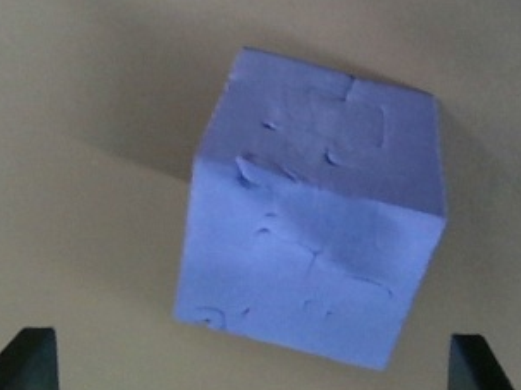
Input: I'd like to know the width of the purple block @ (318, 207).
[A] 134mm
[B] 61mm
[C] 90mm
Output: B
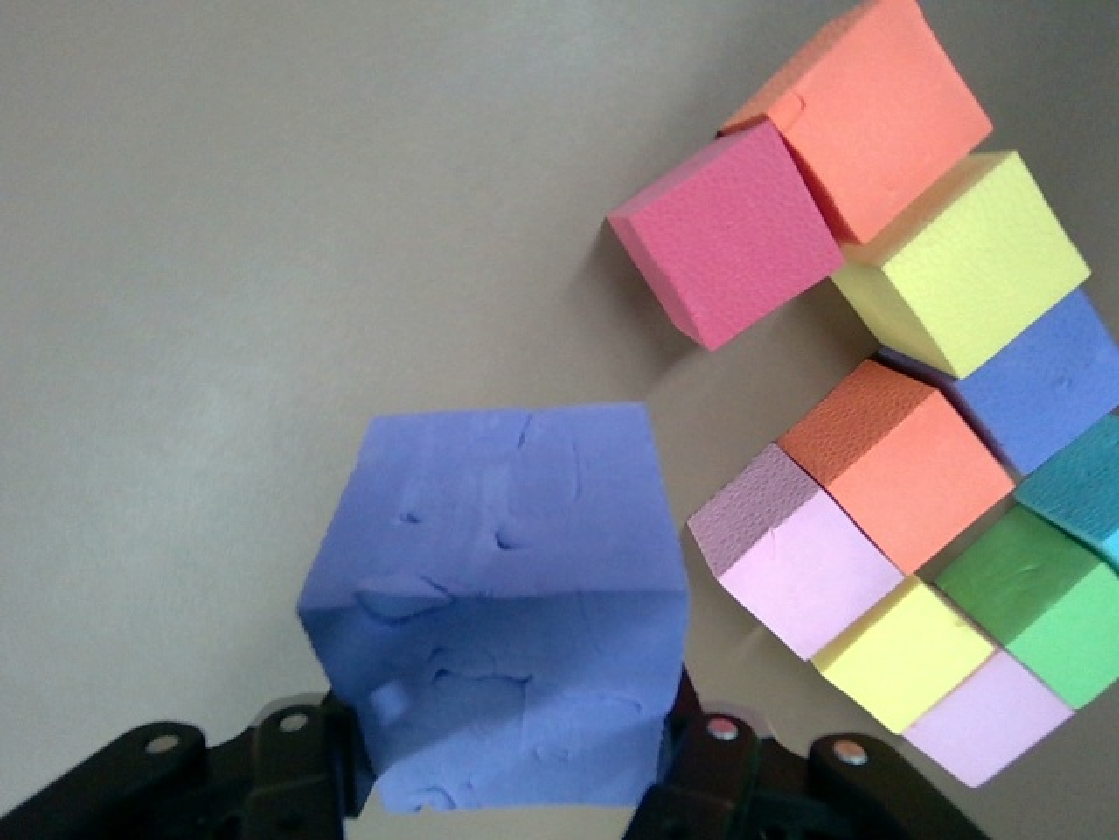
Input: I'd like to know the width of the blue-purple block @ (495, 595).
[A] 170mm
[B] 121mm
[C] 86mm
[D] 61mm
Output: D
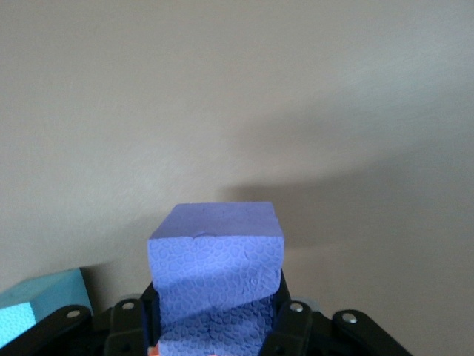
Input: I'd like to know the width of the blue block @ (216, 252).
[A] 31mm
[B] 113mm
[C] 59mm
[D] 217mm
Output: C
